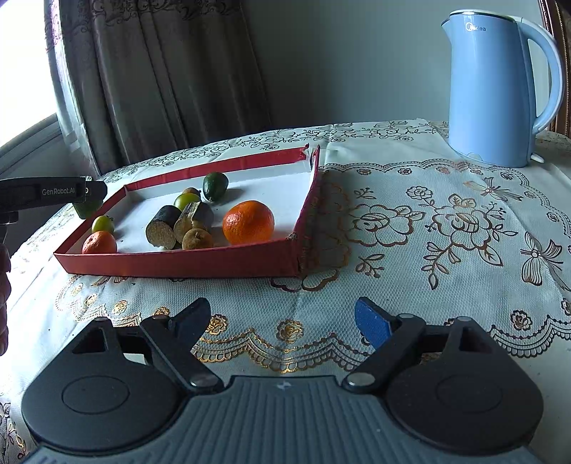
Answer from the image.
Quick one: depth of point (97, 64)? Approximately 55.7 cm
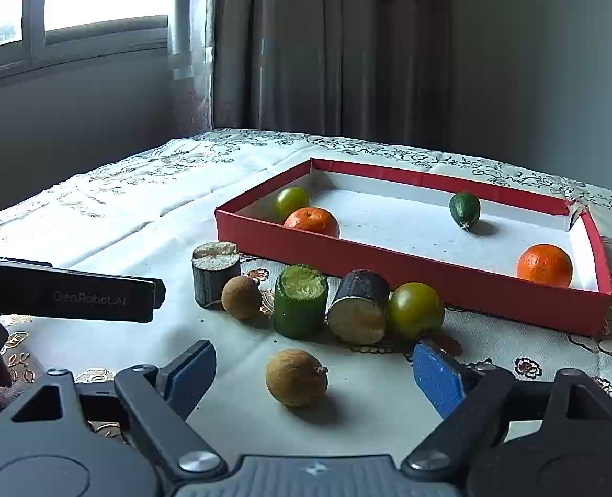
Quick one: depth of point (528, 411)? Approximately 8.0 cm
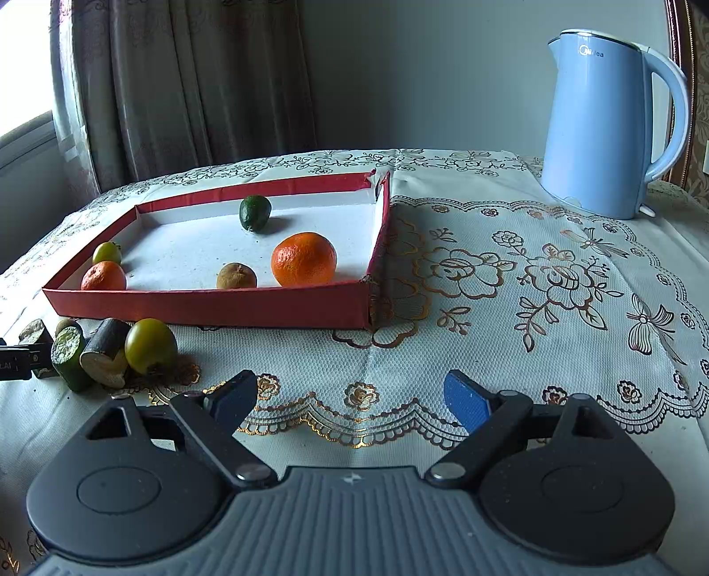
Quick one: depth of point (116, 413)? Approximately 7.2 cm
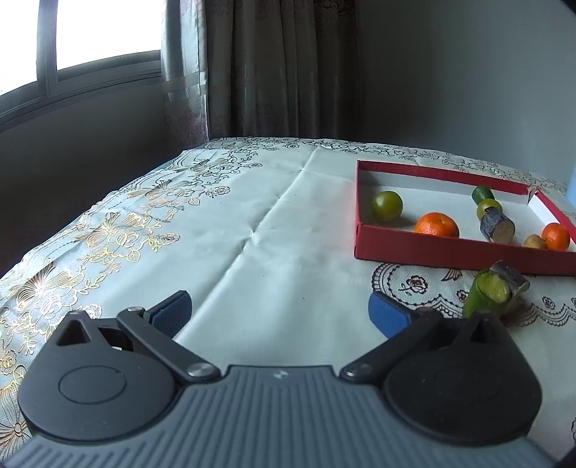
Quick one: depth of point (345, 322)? Approximately 16.8 cm
